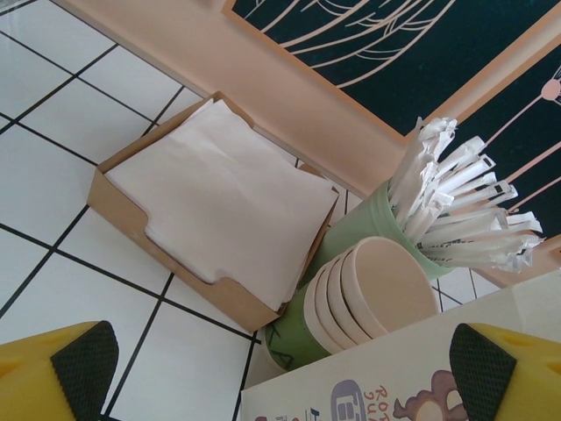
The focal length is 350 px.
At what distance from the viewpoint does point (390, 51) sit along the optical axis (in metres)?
0.450

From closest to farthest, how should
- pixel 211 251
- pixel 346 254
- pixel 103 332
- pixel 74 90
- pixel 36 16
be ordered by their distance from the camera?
pixel 103 332 < pixel 346 254 < pixel 211 251 < pixel 74 90 < pixel 36 16

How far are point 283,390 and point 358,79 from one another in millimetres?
406

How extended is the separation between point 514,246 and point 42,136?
16.99 inches

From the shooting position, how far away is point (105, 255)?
12.24 inches

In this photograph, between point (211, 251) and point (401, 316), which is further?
point (211, 251)

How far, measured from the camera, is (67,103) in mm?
374

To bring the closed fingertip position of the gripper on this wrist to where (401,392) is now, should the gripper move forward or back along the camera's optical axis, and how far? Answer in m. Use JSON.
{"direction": "forward", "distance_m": 0.077}

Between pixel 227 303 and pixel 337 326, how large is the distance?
121mm

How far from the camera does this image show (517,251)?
263 millimetres

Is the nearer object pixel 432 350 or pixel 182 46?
pixel 432 350

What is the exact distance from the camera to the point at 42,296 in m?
0.268

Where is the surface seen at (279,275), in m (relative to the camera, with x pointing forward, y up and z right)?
(0.341, -0.062, 0.000)

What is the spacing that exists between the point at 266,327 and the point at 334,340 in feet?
0.323

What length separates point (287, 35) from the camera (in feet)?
1.510

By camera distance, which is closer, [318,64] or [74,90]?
[74,90]

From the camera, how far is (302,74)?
1.617 ft

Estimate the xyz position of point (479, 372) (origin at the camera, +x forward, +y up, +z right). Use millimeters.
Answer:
(82, -38, 48)

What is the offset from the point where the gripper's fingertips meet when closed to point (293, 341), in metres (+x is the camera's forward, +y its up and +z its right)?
(0.202, -0.076, 0.011)

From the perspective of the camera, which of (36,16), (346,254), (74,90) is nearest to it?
(346,254)

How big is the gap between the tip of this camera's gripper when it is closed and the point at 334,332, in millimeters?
172

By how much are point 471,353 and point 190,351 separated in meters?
0.269

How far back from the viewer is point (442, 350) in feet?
0.531

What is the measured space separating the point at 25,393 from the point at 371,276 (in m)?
0.275

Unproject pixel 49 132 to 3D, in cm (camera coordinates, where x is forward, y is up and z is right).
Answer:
(34.5, 8.0, -23.0)

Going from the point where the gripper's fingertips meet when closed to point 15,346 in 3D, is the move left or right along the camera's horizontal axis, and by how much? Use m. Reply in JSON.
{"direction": "left", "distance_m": 0.060}

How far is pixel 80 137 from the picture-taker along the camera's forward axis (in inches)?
14.20
